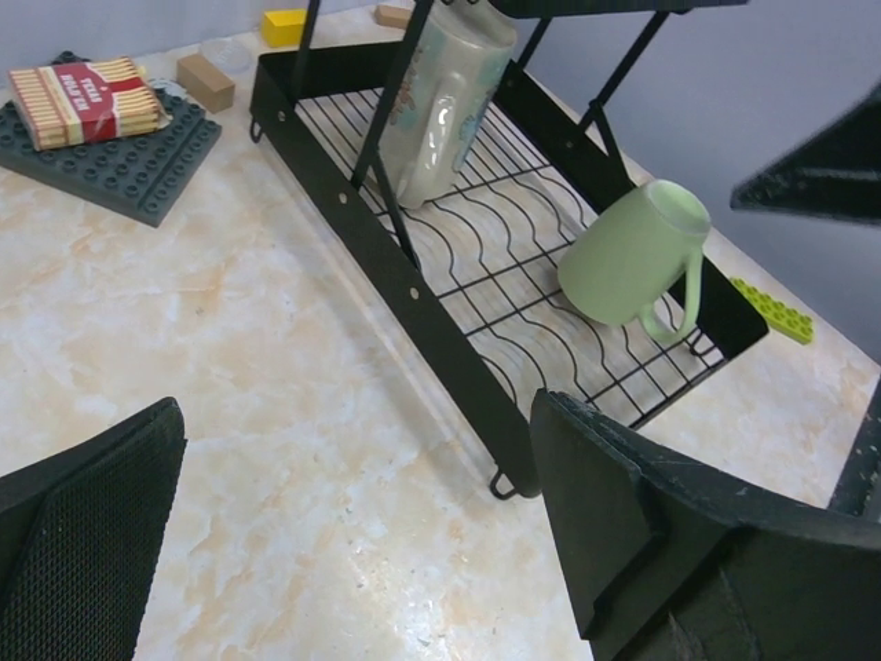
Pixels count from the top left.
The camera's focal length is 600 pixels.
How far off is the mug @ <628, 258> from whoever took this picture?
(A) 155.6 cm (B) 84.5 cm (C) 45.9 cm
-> C
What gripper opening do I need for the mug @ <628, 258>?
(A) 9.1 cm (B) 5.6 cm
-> A
